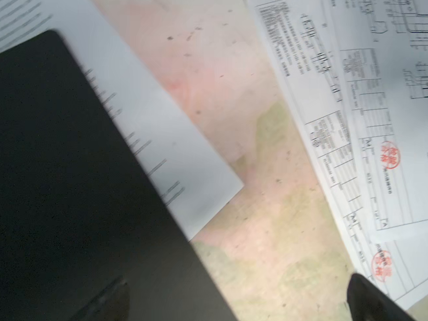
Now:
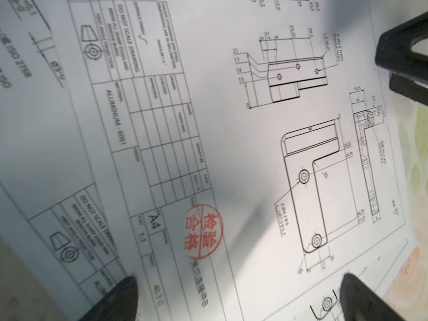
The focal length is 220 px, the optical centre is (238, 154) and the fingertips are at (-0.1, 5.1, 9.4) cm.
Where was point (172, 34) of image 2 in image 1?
[376, 62]
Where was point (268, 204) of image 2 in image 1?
[424, 152]
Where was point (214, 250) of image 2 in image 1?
[395, 167]
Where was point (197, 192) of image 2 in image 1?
[387, 134]
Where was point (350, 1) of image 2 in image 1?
out of view
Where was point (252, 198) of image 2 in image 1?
[414, 146]
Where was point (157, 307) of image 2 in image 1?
[367, 183]
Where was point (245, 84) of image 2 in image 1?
[409, 86]
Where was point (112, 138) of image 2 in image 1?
[352, 104]
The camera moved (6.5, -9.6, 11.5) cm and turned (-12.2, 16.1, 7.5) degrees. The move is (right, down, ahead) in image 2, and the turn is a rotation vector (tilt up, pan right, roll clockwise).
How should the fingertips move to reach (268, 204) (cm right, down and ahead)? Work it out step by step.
In image 1: (424, 152)
Lens distortion: small
Corrected for the turn = (424, 152) rotated by (12.2, -16.1, -7.5) degrees = (336, 91)
Disparity in y = 91 - 204 = -113 px
Pixels from centre = 91 - 154 = -63 px
Depth = (focal length × move down - pixels from centre × move ahead) / disparity = (220 × (-9.6) - (-63) × 11.5) / (-113) = (-2112 - (-724.5)) / (-113) = -1387.5 / (-113) = 12.3 cm
Right of the camera ≈ 1.7 cm
Down from the camera ≈ 2.6 cm
From the fingertips = (right, down, depth) - fingertips = (1.7, 2.6, 12.3) - (-0.1, 5.1, 9.4) = (1.8, -2.5, 2.9) cm
Is that point where the fingertips would close? no
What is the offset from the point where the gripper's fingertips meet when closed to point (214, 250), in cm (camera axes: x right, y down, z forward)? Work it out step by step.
In image 1: (395, 167)
Lens distortion: small
Corrected for the turn = (395, 167) rotated by (12.2, -16.1, -7.5) degrees = (315, 107)
Disparity in y = 107 - 250 = -143 px
Pixels from centre = 107 - 154 = -47 px
Depth = (focal length × move down - pixels from centre × move ahead) / disparity = (220 × (-9.6) - (-47) × 11.5) / (-143) = (-2112 - (-540.5)) / (-143) = -1571.5 / (-143) = 11.0 cm
Right of the camera ≈ -1.2 cm
Down from the camera ≈ 4.5 cm
From the fingertips = (right, down, depth) - fingertips = (-1.2, 4.5, 11.0) - (-0.1, 5.1, 9.4) = (-1.1, -0.6, 1.6) cm
Is that point where the fingertips would close? no
